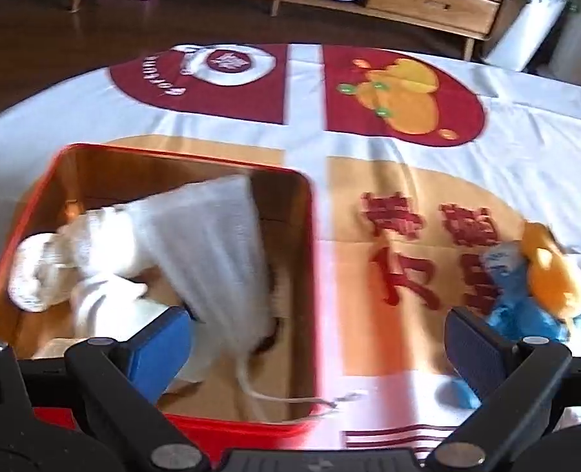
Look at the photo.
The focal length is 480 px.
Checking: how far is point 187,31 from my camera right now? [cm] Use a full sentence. Point 187,31 sits 161.9 cm from the camera.
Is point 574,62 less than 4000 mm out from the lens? Yes.
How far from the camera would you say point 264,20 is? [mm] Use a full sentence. The distance from the camera to point 264,20 is 1740 mm.
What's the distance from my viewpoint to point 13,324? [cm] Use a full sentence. Point 13,324 is at a depth of 25.7 cm.
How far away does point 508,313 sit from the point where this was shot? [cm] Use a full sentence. The camera is separated from point 508,313 by 32.7 cm.
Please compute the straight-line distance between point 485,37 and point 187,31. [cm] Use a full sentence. The actual distance between point 485,37 and point 187,31 is close to 114.7 cm.
